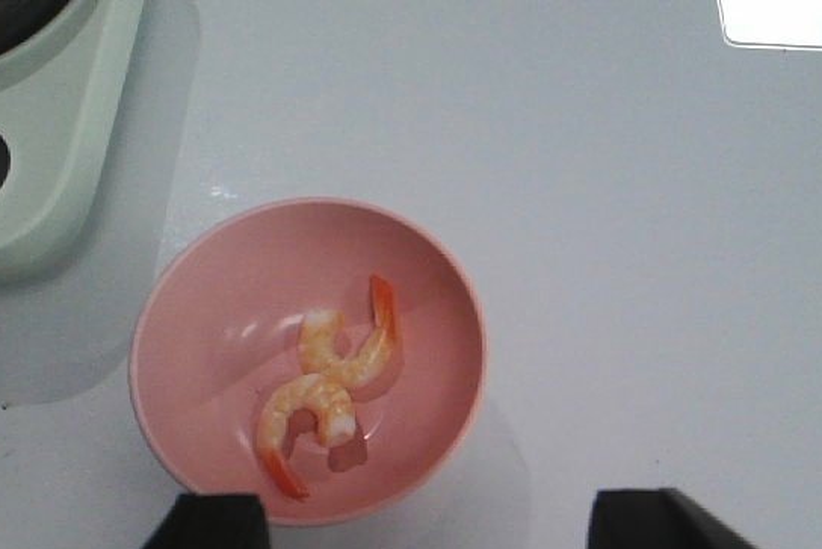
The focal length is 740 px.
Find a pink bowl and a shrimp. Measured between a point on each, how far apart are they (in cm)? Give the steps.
Pink bowl: pixel (213, 348), depth ≈ 31.8 cm
Shrimp: pixel (315, 392), depth ≈ 31.9 cm
Difference across the image ≈ 4.7 cm
Depth difference = 31.9 - 31.8 = 0.1 cm
Distance = √(difference across the image² + depth difference²) = √(4.7² + 0.1²) = 4.7 cm
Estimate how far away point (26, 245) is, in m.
0.31
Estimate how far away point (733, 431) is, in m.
0.33
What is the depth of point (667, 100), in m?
0.41
